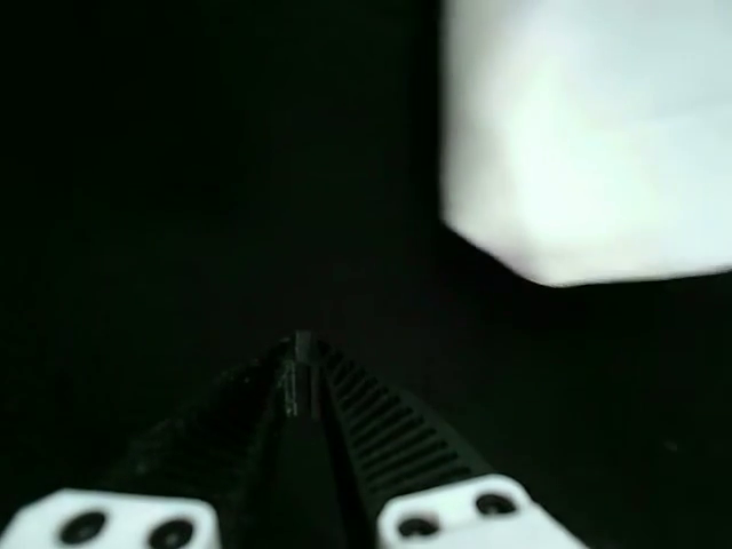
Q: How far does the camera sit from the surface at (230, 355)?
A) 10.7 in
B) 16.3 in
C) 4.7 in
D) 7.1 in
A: D
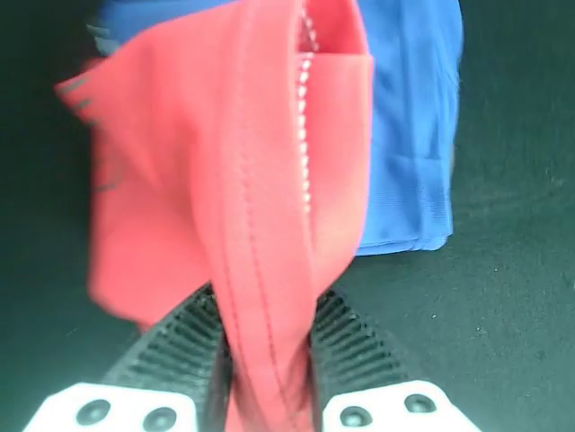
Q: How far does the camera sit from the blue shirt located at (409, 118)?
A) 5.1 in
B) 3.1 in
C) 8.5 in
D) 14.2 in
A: C
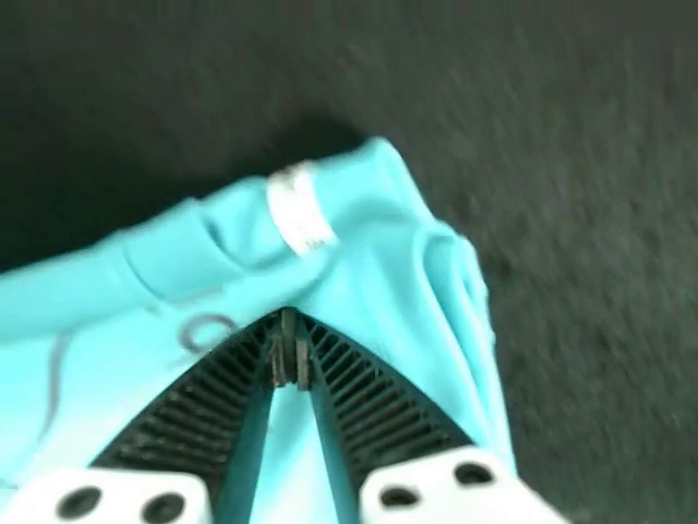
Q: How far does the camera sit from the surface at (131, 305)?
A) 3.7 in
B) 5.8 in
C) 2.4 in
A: B
